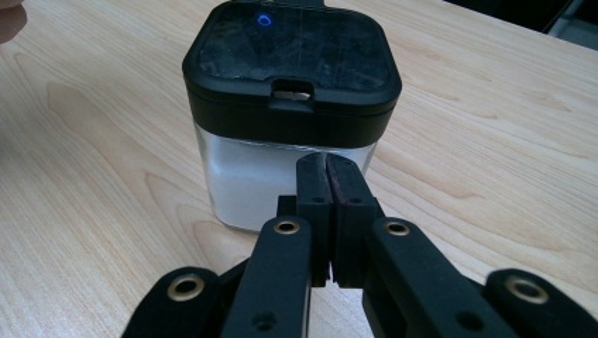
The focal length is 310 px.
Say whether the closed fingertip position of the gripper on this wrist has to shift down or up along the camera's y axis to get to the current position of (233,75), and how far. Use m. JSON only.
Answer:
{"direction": "up", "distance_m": 0.036}

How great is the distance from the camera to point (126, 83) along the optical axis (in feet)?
0.764

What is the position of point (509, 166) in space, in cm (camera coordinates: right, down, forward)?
(14.4, -0.1, 20.8)

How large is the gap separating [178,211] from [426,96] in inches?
8.44

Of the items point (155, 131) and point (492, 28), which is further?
point (492, 28)

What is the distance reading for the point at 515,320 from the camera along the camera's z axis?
0.052m

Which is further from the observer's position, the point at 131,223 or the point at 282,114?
the point at 131,223

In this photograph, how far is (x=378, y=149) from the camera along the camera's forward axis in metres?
0.208

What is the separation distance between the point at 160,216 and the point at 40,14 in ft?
0.938

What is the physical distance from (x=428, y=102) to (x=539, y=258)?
13.9cm

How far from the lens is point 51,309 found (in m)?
0.125

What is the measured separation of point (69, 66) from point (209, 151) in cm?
20.7

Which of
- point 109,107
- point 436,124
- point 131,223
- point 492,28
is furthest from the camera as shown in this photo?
point 492,28

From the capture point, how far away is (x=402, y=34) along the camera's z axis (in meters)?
0.340

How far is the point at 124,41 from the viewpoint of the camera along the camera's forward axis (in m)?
0.276

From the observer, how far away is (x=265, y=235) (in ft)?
0.229

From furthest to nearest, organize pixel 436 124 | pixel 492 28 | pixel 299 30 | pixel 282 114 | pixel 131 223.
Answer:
pixel 492 28 → pixel 436 124 → pixel 131 223 → pixel 299 30 → pixel 282 114

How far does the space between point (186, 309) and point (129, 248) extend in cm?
11.1

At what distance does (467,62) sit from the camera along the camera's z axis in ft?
1.010

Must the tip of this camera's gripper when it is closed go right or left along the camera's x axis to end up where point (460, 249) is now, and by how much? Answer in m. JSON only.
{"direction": "right", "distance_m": 0.076}

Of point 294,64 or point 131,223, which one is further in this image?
point 131,223

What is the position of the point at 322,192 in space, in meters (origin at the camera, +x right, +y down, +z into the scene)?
(0.006, 0.006, 0.083)

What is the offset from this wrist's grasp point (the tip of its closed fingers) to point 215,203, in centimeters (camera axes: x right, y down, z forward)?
(-4.8, 1.0, 3.3)

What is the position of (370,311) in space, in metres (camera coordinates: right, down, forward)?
(0.018, 0.035, 0.075)

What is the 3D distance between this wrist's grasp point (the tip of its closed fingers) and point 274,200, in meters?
0.027

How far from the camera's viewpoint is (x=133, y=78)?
239 mm

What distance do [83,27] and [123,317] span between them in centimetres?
28.7
